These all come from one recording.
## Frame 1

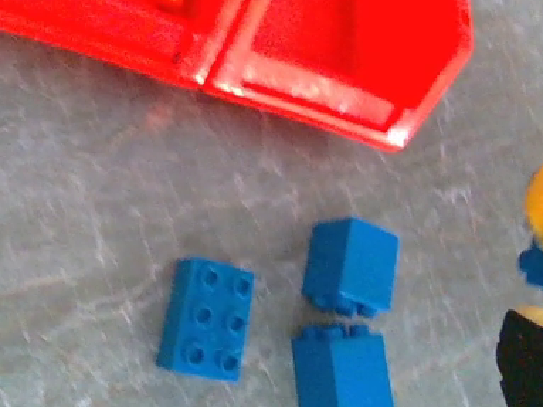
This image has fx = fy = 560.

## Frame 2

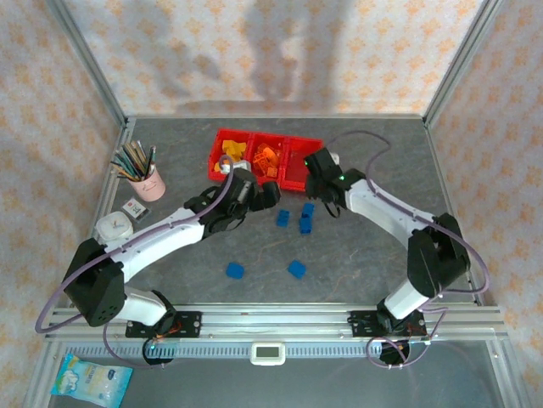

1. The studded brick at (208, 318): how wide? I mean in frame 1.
3.6 cm
